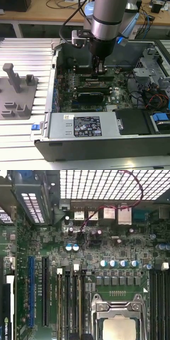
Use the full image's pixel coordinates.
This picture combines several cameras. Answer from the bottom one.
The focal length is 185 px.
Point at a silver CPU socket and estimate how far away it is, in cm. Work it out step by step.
Position in the image: (120, 333)
Edge pixels: (90, 327), (146, 325)
Apparent span = √((146 − 90)² + (327 − 325)²) = 56 px
Physical span ≈ 7.4 cm
Distance = focal length × physical span ÷ apparent span = 185 × 7.4 ÷ 56 = 24.4 cm
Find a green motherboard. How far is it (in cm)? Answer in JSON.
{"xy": [115, 252], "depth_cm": 24.9}
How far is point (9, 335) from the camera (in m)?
0.173
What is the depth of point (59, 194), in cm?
19.9
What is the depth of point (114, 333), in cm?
23.7
